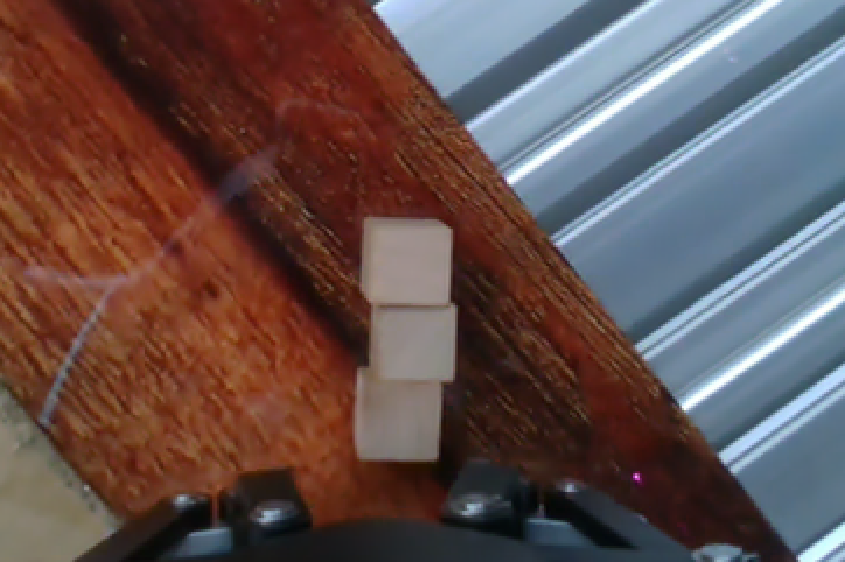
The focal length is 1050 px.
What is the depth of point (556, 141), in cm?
28.3
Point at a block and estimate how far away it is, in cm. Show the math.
Pixel: (404, 243)
Edge pixels: (362, 261), (451, 261)
Apparent size = 451 - 362 = 89 px
Real size ≈ 2.2 cm
Distance = focal length × real size / apparent size = 1050 × 2.2 / 89 = 26.0 cm
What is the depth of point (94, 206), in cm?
26.8
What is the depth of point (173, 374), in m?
0.273
